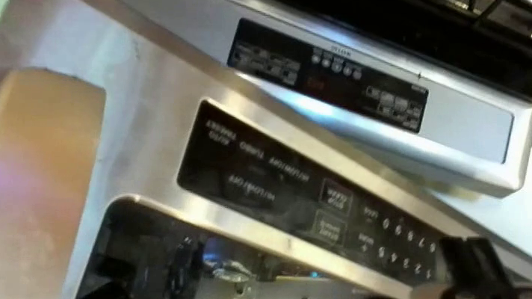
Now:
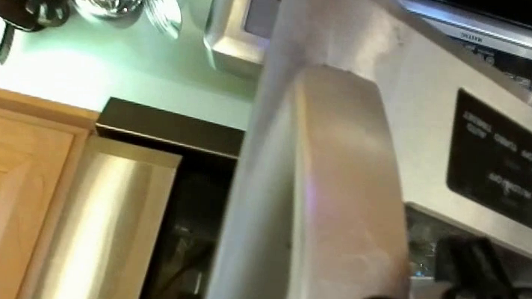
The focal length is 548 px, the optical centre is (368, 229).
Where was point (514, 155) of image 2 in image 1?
[260, 161]
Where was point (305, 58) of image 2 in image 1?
[20, 60]
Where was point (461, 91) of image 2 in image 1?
[204, 102]
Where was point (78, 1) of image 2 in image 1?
out of view
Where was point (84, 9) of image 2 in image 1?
out of view
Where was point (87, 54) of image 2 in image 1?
out of view
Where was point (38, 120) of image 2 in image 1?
out of view
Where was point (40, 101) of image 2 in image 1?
out of view
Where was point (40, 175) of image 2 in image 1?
out of view
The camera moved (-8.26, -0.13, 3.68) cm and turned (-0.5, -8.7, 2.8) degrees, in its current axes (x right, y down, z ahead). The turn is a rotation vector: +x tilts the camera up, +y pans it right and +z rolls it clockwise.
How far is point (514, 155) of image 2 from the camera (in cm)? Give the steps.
Match in image 1: (260, 161)
Lens distortion: small
Corrected for the turn = (260, 161) rotated by (0.5, 8.7, -2.8) degrees = (341, 161)
Parallax in x = 341 - 514 = -173 px
Pixels from centre = 341 - 368 = -27 px
Depth = (focal length * move right - pixels from centre * move ahead) / parallax = (548 * (-8.26) - (-27) * 3.68) / (-173) = (-4526.48 - (-99.36)) / (-173) = -4427.12 / (-173) = 25.6 cm
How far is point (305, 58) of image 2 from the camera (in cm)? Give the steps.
Match in image 1: (20, 60)
Lens distortion: small
Corrected for the turn = (20, 60) rotated by (0.5, 8.7, -2.8) degrees = (119, 82)
Parallax in x = 119 - 305 = -186 px
Pixels from centre = 119 - 368 = -249 px
Depth = (focal length * move right - pixels from centre * move ahead) / parallax = (548 * (-8.26) - (-249) * 3.68) / (-186) = (-4526.48 - (-916.32)) / (-186) = -3610.16 / (-186) = 19.4 cm
